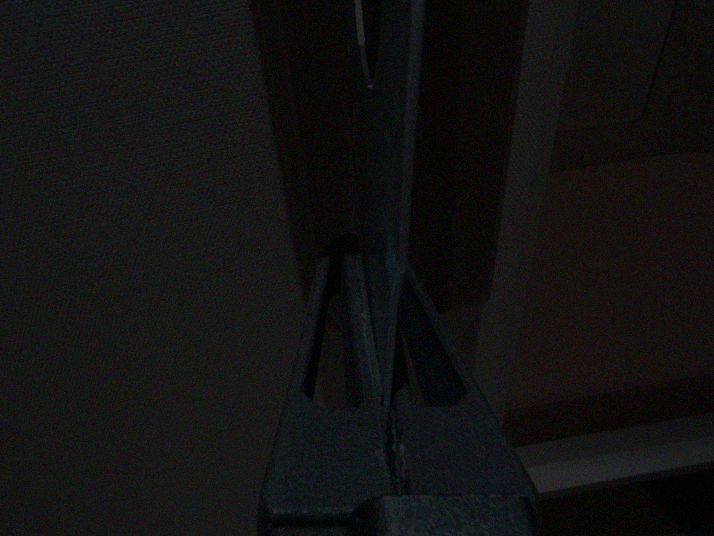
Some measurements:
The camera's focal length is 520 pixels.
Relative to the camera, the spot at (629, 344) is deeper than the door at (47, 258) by 17.6 inches.
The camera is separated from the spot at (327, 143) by 6.1 inches.
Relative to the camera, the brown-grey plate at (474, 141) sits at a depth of 6.5 inches.
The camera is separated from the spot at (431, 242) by 7.3 inches.
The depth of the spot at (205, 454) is 10.5 inches.
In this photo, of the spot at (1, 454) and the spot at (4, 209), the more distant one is the spot at (1, 454).
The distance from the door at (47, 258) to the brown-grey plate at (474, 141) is 6.1 inches.
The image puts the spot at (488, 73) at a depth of 6.0 inches.
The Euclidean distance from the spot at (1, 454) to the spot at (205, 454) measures 3.9 inches.
